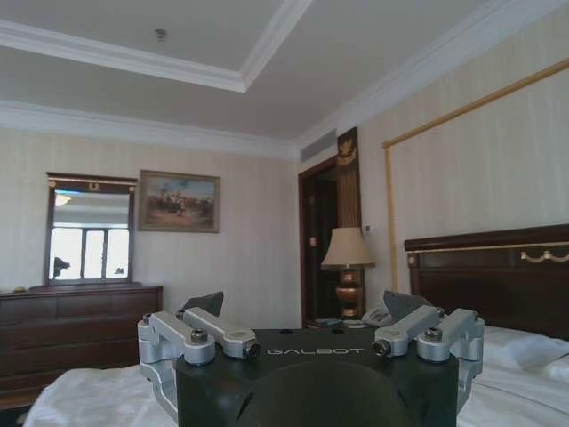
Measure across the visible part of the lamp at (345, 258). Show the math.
Physical size ≈ 58.2 cm
Edges: (333, 229), (360, 295)
Size in pixels = √((360 - 333)² + (295 - 229)²) = 71 px
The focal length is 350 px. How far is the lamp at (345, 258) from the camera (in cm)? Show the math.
Distance from the camera = focal length · physical size / size in pixels = 350 · 58.2 / 71 = 286.9 cm
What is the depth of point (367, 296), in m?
3.079
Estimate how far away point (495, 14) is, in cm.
205.4
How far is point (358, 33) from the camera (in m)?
2.279
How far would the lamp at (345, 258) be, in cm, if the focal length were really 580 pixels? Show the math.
Distance from the camera = focal length · physical size / size in pixels = 580 · 58.2 / 71 = 475.4 cm
